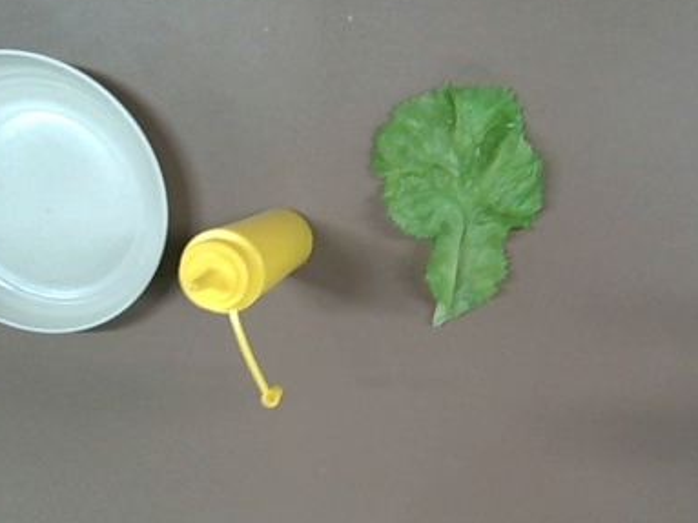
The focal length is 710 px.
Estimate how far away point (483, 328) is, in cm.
54.8
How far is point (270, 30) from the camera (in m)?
0.49
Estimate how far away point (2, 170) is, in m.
0.53
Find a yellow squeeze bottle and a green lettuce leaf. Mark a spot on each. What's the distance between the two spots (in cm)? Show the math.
Yellow squeeze bottle: pixel (234, 261), depth ≈ 39.9 cm
Green lettuce leaf: pixel (456, 164), depth ≈ 50.0 cm
Gap in the image plane ≈ 15.1 cm
Depth gap = 50.0 - 39.9 = 10.1 cm
Total distance = √(gap in the image plane² + depth gap²) = √(15.1² + 10.1²) = 18.2 cm
